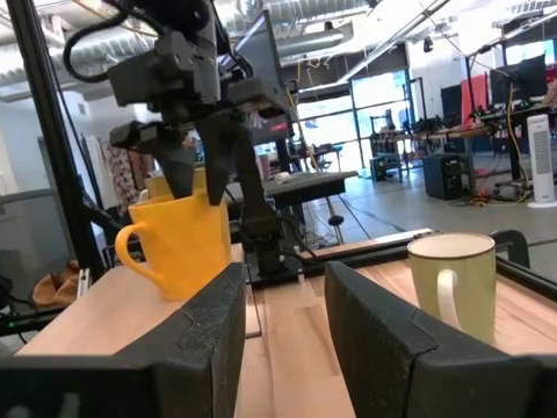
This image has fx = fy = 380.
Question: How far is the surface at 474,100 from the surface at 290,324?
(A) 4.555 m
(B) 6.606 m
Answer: A

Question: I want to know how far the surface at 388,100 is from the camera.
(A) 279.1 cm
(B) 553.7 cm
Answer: B

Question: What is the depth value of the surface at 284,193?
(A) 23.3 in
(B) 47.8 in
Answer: B

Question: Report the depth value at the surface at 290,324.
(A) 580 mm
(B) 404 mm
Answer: A

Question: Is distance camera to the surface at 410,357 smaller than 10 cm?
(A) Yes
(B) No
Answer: A

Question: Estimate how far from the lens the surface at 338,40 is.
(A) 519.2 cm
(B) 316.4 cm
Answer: A

